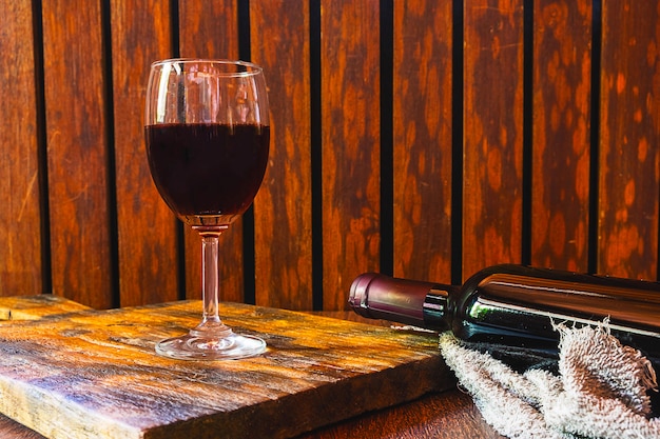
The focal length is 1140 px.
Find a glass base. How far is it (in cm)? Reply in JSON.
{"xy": [211, 345], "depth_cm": 66.4}
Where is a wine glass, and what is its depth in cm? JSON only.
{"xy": [208, 172], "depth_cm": 65.2}
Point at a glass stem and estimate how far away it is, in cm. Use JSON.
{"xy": [210, 275], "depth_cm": 67.3}
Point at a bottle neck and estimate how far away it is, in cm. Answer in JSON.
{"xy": [402, 300], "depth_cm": 69.7}
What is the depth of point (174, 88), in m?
0.654
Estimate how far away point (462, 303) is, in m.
0.658
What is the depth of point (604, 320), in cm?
58.8
